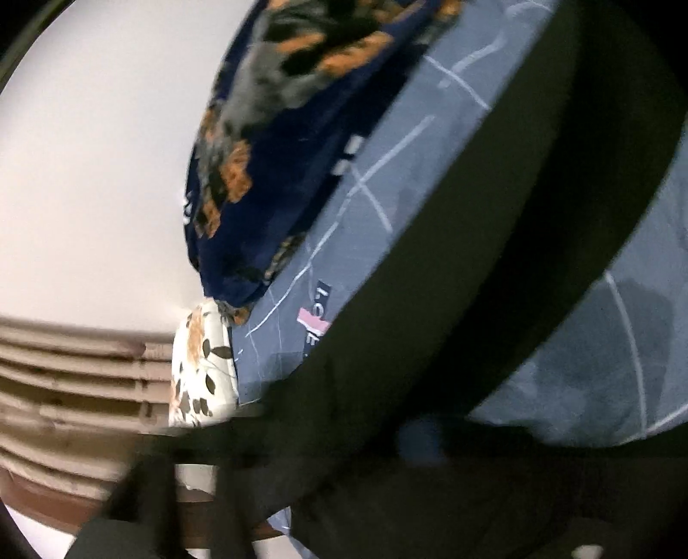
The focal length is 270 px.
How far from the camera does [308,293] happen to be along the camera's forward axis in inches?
11.54

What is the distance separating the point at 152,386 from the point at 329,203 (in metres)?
1.023

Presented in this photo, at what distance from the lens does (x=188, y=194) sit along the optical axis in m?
0.399

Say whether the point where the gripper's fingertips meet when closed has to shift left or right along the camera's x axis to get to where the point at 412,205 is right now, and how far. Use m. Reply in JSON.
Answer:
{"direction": "right", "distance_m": 0.047}

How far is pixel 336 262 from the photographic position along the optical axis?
24.8 cm

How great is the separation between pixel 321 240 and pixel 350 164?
8.5 cm

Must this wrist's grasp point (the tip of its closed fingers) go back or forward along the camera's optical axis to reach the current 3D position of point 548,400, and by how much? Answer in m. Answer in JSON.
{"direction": "back", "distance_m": 0.038}

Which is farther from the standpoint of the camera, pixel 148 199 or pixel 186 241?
pixel 186 241

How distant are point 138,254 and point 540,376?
75.3 centimetres

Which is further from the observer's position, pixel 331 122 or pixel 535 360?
pixel 331 122

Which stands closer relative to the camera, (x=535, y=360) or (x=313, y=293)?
(x=535, y=360)

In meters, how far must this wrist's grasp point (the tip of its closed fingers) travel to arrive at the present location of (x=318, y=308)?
0.147

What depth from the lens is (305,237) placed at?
30.8 centimetres

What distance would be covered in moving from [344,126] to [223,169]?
0.489 feet

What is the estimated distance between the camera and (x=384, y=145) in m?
0.190

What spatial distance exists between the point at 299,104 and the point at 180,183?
0.350 metres

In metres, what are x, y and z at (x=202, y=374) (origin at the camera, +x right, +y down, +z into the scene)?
(-0.375, 0.219, 0.613)

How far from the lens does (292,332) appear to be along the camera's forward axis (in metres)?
0.326

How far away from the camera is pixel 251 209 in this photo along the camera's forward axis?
0.269 m

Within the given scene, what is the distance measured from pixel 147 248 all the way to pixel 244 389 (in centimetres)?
41.6

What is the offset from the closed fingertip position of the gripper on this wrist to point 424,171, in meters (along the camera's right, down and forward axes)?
(0.054, -0.118, 0.031)

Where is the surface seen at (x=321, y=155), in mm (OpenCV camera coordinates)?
(-19, -125, 219)

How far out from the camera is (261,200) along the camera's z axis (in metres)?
0.259

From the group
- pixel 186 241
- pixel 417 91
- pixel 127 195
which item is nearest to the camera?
pixel 417 91

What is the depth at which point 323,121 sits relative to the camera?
18.9cm

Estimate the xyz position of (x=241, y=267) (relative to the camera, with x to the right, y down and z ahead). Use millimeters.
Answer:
(-146, -35, 360)

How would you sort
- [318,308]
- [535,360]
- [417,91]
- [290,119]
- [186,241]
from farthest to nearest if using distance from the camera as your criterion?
1. [186,241]
2. [318,308]
3. [290,119]
4. [417,91]
5. [535,360]
